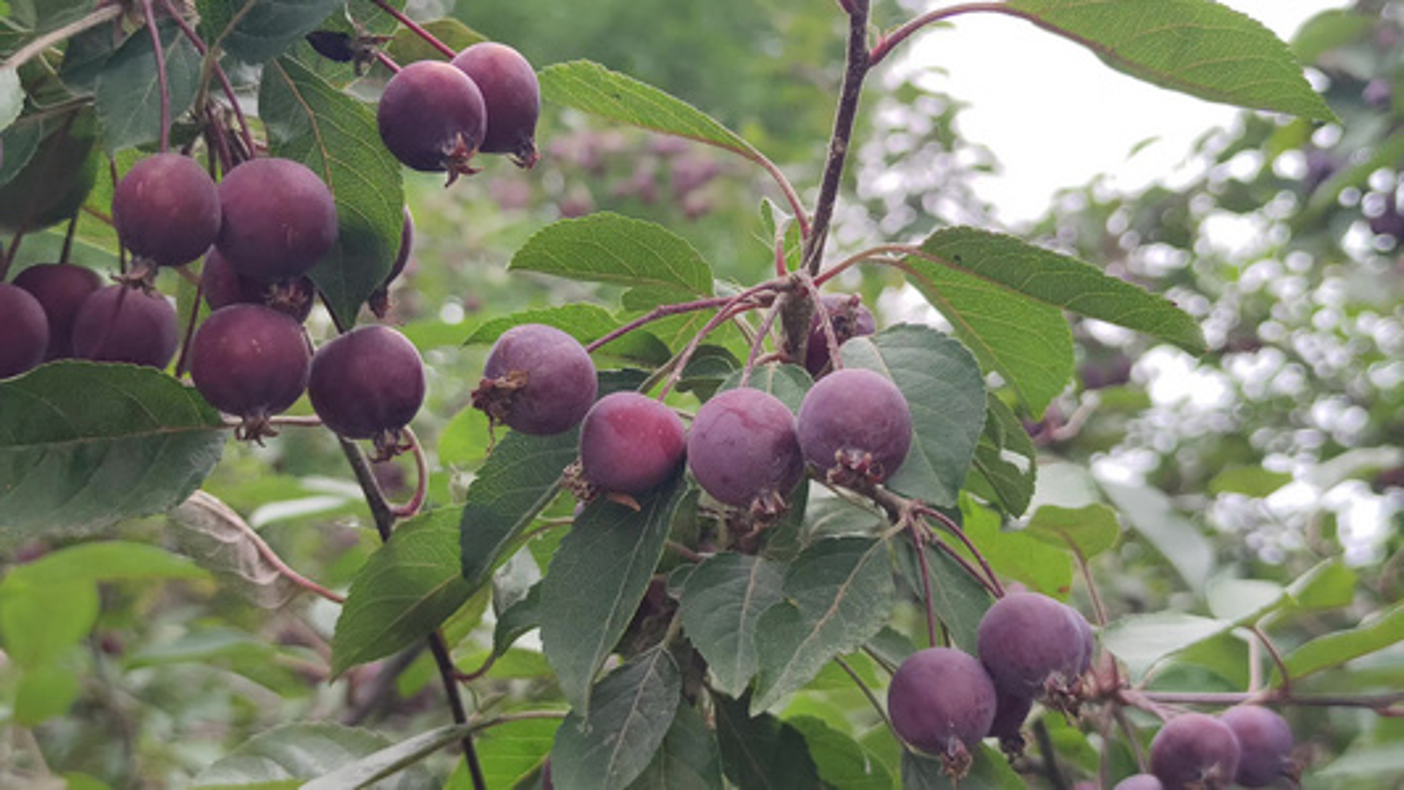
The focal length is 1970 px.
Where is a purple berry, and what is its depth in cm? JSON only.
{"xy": [746, 451], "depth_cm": 37.5}
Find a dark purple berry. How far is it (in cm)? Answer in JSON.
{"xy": [941, 704], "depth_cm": 39.5}
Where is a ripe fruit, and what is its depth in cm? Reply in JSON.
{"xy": [251, 364], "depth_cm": 38.4}
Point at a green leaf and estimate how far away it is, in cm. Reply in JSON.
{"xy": [343, 172], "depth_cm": 41.1}
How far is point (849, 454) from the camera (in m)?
0.368
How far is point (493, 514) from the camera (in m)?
0.417
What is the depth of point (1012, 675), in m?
0.405
